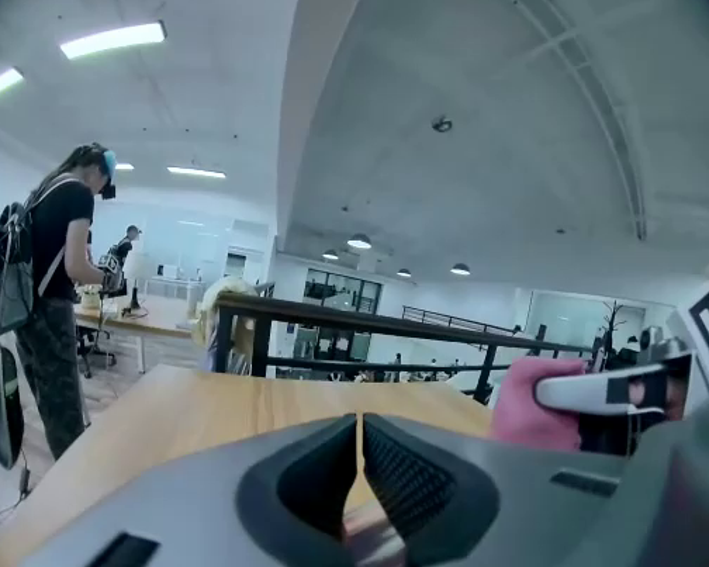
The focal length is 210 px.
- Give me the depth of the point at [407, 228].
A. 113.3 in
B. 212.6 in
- B.
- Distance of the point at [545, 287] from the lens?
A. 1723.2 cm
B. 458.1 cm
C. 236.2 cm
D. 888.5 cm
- B.
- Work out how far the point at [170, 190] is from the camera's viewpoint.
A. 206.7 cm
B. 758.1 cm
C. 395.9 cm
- C.
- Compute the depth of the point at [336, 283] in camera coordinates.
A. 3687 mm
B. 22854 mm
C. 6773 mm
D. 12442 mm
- C.
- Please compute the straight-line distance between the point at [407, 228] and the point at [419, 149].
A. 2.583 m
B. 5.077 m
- A.
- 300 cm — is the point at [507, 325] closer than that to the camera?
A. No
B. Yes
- A.
